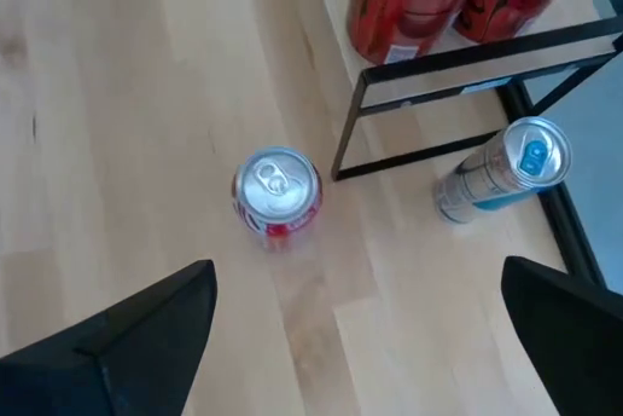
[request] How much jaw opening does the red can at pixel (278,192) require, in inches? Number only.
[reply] 2.4
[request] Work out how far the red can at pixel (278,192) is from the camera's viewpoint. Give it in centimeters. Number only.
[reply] 26.5
